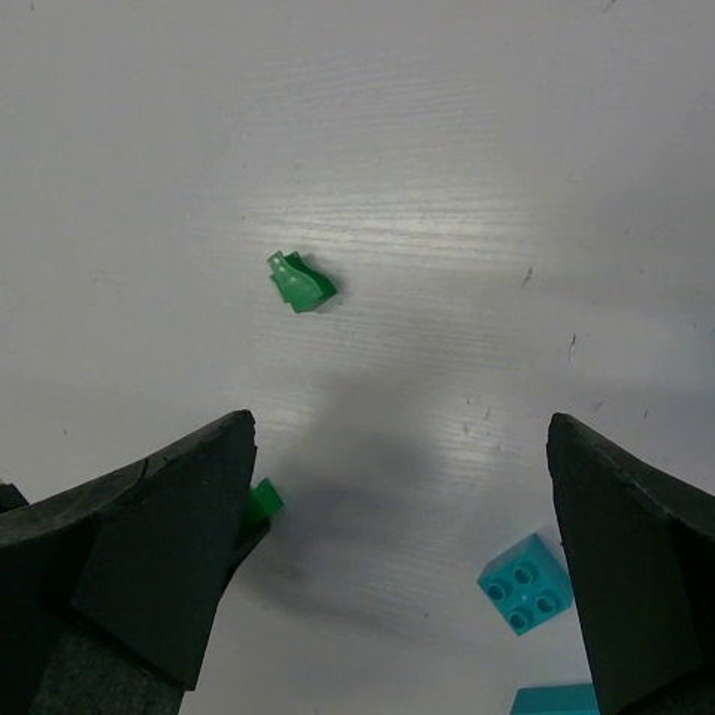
Is the teal-blue lego near (524, 581) lost if only the right half of the frame is kept?
=> no
In normalised coordinates running from -1 at the right edge to +1 at the left edge, is the teal-blue lego near (524, 581)'s horizontal coordinate positive or negative?
=> negative
